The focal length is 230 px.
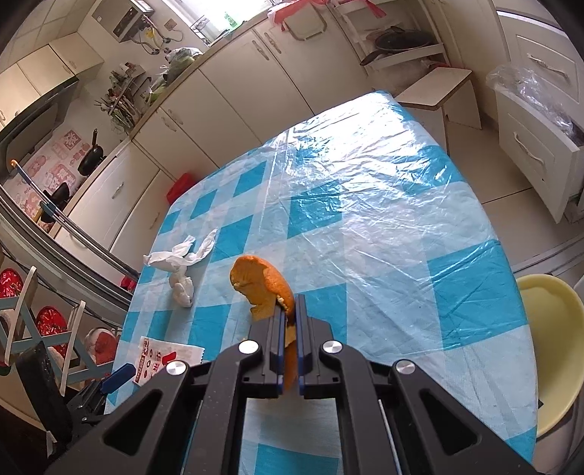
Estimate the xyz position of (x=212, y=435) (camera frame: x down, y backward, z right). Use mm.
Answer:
(45, -37, -18)

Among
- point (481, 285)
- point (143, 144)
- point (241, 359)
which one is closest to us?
point (241, 359)

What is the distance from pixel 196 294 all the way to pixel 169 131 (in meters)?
1.417

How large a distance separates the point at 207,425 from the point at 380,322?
0.108 meters

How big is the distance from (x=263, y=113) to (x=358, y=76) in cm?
55.2

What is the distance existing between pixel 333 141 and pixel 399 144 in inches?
3.62

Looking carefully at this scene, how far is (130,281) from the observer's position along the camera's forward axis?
99.6cm

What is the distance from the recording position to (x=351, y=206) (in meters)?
0.188

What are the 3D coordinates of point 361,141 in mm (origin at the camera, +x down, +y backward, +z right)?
(-107, -236, 77)

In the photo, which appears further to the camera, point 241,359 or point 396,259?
point 396,259

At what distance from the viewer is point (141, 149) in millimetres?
1314

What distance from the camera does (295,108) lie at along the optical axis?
1125 mm

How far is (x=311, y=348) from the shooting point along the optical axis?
0.248 feet

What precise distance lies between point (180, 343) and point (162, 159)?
157.8 centimetres

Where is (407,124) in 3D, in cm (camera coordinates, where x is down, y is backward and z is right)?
(-12.3, -21.0, 12.5)

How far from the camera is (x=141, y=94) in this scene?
1.312m

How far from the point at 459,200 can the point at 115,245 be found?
144.4 centimetres

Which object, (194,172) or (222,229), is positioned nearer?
(222,229)

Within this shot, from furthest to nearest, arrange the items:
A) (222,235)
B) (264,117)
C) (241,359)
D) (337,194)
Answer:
(264,117), (222,235), (337,194), (241,359)

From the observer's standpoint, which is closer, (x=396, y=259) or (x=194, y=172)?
(x=396, y=259)

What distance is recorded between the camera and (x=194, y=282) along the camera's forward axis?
0.836ft

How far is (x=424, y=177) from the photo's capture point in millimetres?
160

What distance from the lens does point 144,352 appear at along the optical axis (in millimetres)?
230
